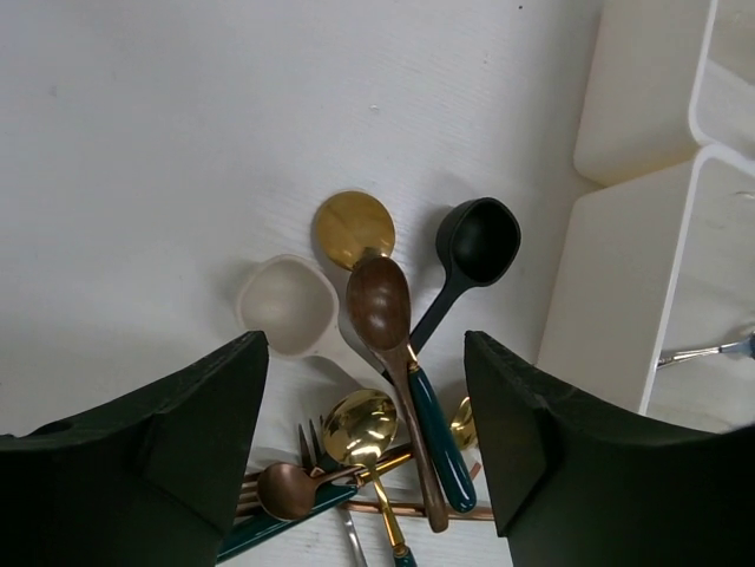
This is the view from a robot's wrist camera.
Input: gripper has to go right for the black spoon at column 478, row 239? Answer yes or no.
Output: Yes.
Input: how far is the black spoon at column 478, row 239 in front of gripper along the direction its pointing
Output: 105 millimeters.
